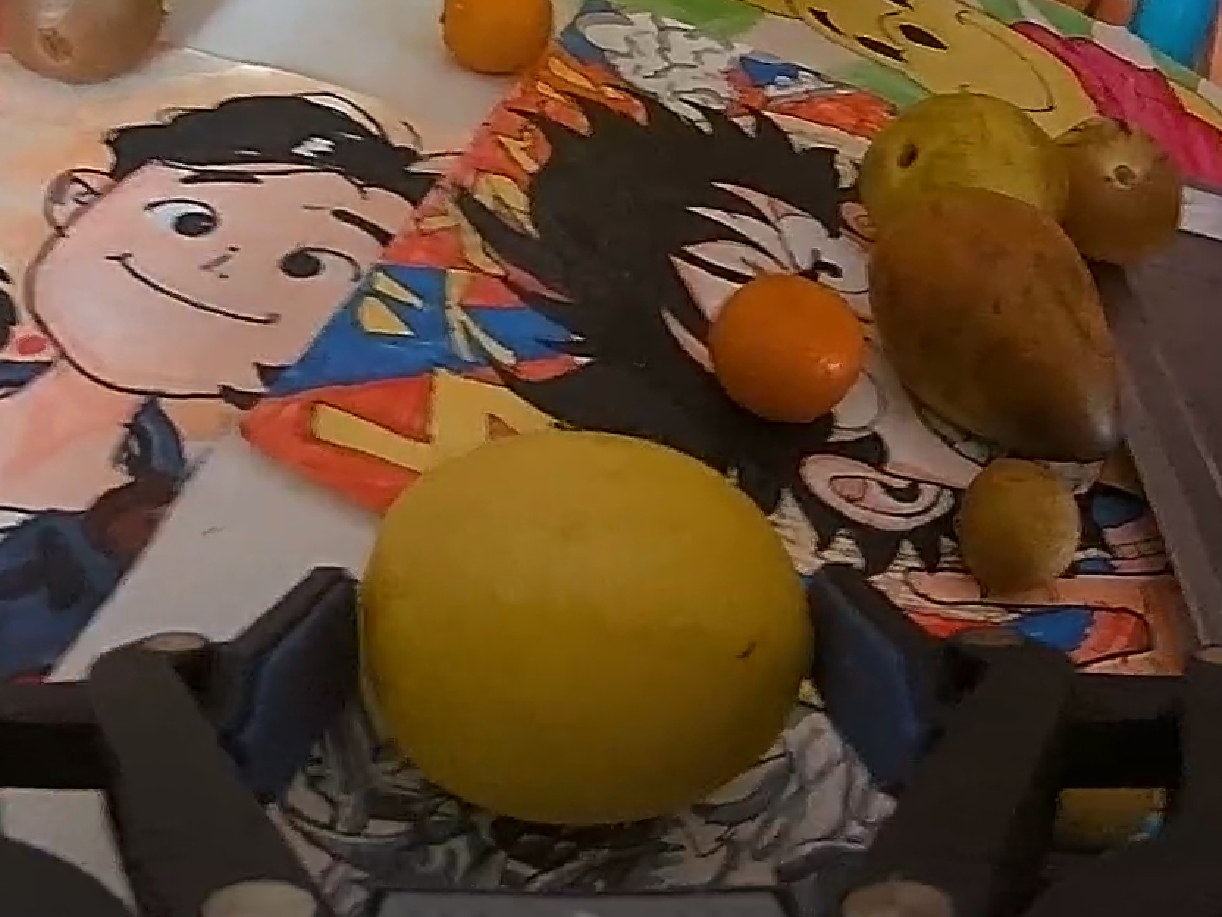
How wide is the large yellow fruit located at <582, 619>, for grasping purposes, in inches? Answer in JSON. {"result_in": 2.1}
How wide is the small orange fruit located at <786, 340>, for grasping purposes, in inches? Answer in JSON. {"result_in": 1.3}
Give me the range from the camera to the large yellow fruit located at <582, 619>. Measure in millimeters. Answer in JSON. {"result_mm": 117}
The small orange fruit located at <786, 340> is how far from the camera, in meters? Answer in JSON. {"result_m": 0.224}
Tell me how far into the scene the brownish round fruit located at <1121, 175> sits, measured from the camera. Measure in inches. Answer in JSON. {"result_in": 12.6}
